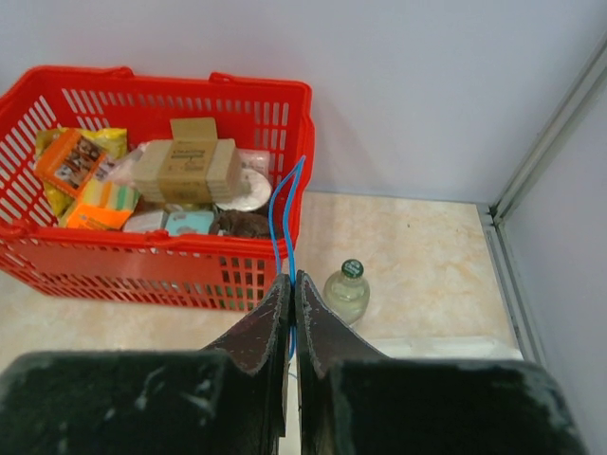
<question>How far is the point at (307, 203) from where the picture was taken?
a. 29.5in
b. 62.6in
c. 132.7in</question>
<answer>a.</answer>
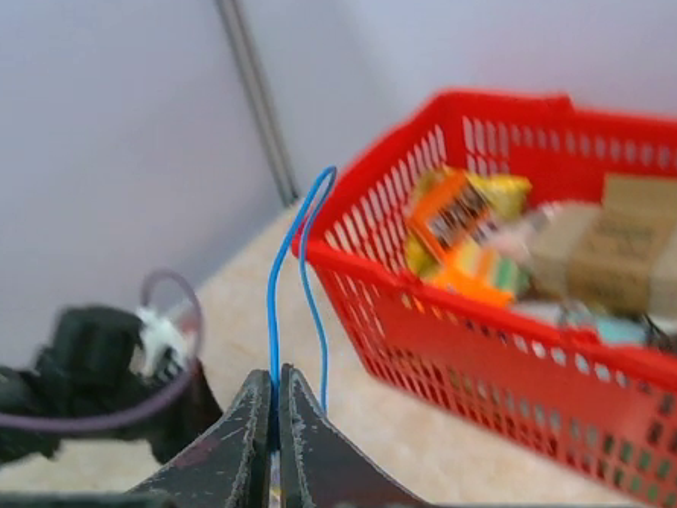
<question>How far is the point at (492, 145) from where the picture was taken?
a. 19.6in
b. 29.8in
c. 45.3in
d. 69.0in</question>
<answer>b.</answer>
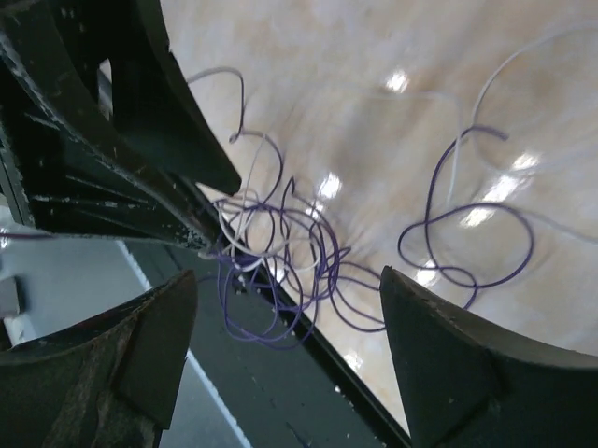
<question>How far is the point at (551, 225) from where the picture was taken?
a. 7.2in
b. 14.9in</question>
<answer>a.</answer>
